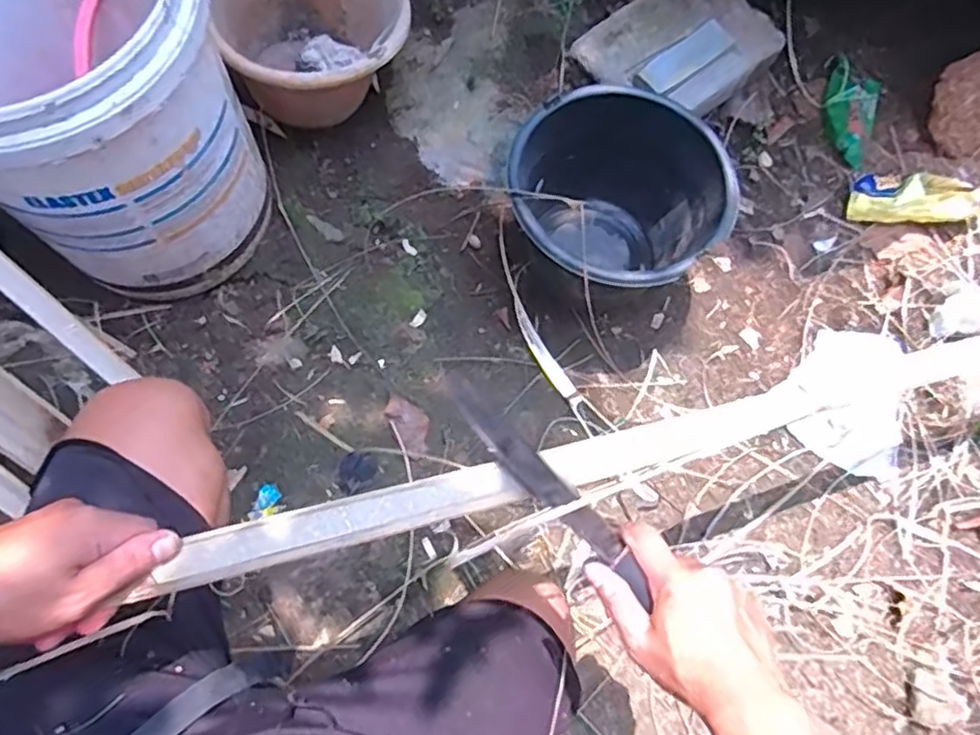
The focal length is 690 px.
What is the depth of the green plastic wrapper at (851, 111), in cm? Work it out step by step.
Edge pixels: (839, 55), (857, 169)
Physical span ≈ 18.4 cm
Apparent span = √((857 - 839)² + (169 - 55)²) = 115 px
Depth = focal length · physical span / apparent span = 690 · 18.4 / 115 = 110.4 cm
